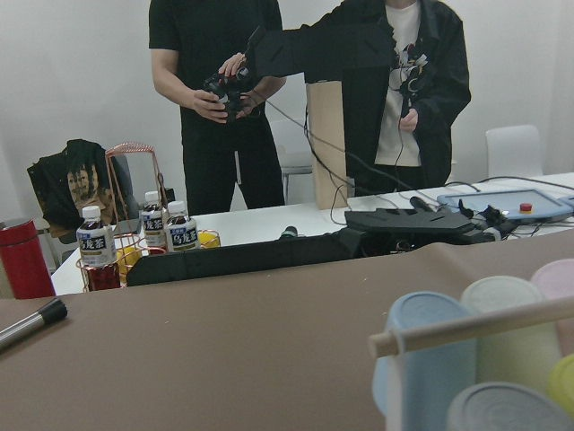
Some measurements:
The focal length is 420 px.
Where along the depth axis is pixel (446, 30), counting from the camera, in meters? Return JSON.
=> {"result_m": 1.54}
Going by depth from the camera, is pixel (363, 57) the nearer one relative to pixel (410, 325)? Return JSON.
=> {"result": false}
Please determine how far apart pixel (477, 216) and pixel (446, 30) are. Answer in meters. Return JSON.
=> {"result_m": 0.86}
